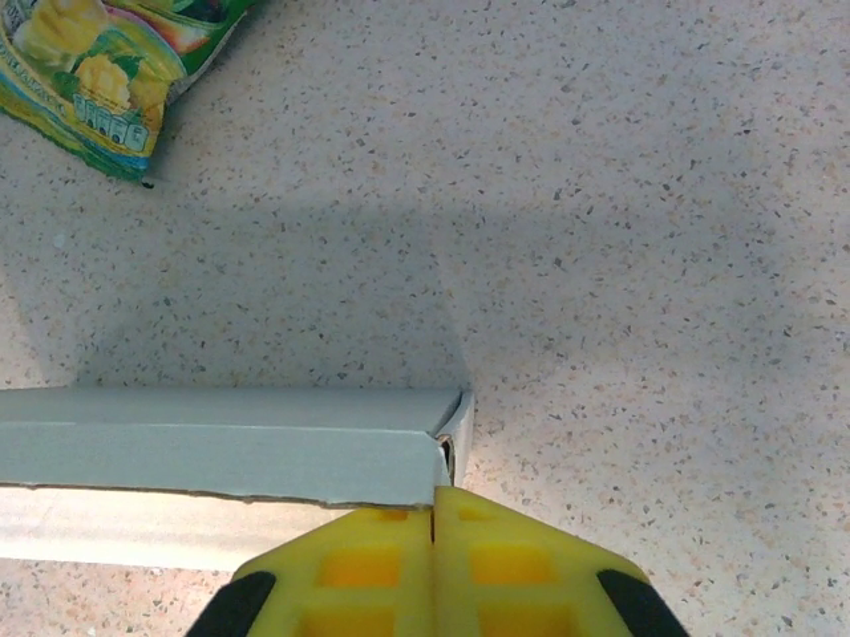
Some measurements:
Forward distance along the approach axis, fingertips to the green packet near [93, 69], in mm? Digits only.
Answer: 192
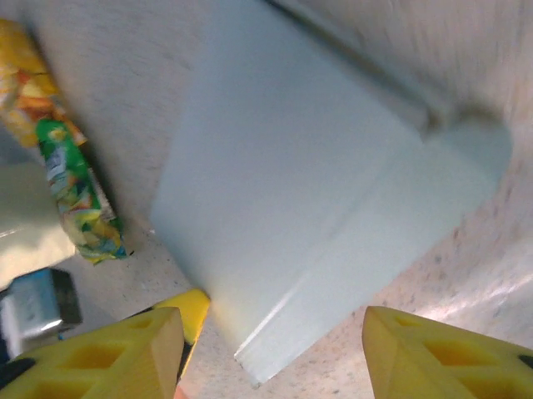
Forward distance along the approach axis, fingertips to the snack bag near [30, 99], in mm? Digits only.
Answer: 276
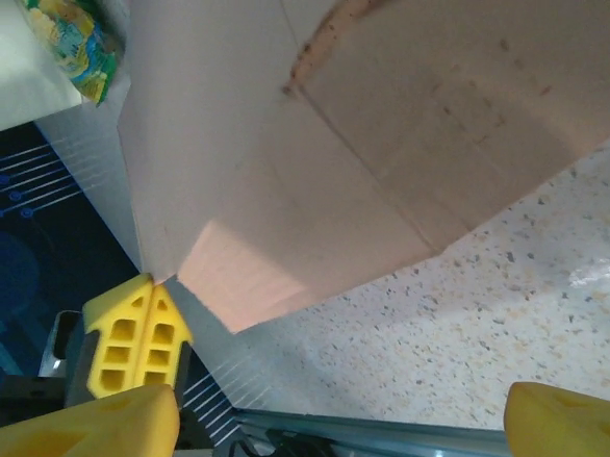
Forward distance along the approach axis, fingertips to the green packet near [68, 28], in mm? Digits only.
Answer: 225
